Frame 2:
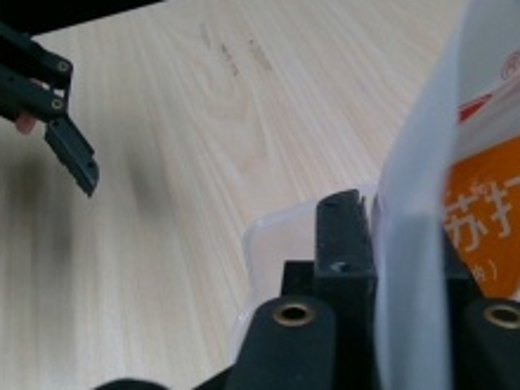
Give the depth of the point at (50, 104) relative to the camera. Roughly 27.5 cm.
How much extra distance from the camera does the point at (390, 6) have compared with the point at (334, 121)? Close to 9.1 cm.
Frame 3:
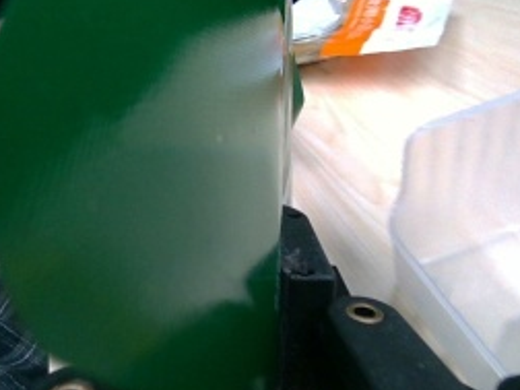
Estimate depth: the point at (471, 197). The camera is 25.8 cm from the point at (471, 197).
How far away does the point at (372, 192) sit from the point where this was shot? 32.5 cm from the camera.
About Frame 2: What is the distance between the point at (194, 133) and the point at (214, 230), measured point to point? Around 9.3 cm, point to point.
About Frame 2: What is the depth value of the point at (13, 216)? Looks like 35.0 cm.
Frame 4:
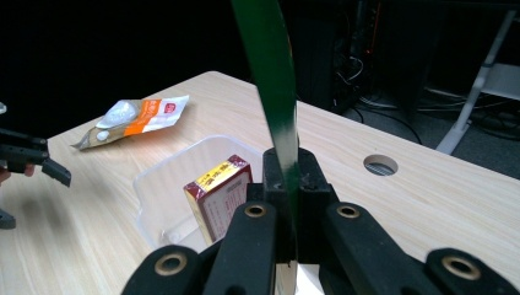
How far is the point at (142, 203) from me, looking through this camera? Its depth is about 31.2 cm.
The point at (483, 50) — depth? It's roughly 161.0 cm from the lens.
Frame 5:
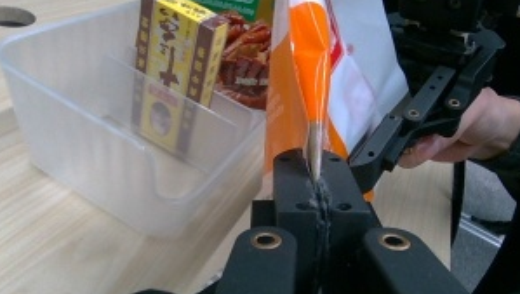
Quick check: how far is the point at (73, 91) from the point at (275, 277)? Somewhere around 28.8 cm.
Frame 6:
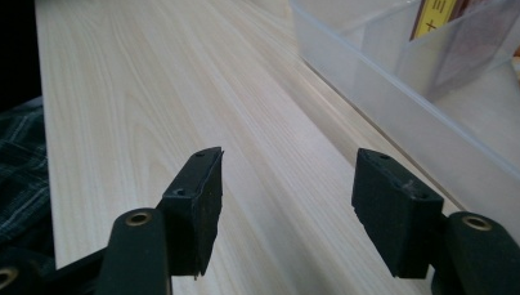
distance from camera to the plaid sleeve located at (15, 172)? It's about 23.1 cm away.
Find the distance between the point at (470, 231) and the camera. 6.2 cm or so.
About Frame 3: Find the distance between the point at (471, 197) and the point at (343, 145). About 12.8 cm apart.
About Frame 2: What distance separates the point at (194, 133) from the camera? That's 37.5 cm.
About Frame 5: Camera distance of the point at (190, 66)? 27.4 cm or so.
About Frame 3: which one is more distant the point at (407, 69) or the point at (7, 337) I think the point at (407, 69).
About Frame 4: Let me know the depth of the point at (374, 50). The point at (374, 50) sits about 168.0 cm away.
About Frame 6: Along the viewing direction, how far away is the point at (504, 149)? About 16.5 cm.
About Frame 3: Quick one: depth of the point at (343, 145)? It's 36.9 cm away.
